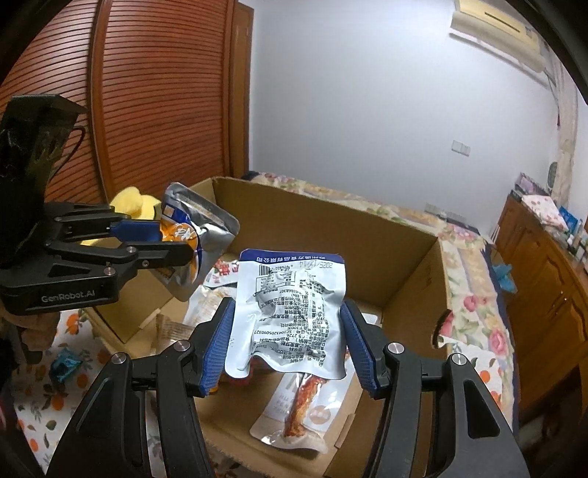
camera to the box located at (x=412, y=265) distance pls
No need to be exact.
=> 23 cm
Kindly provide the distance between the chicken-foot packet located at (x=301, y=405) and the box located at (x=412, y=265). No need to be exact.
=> 19 cm
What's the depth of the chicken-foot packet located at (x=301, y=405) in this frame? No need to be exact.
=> 16 cm
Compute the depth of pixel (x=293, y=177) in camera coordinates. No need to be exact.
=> 214 cm
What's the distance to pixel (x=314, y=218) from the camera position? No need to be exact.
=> 26 cm
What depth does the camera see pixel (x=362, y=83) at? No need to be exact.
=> 140 cm
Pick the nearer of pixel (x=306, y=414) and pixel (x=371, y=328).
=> Pixel (x=371, y=328)
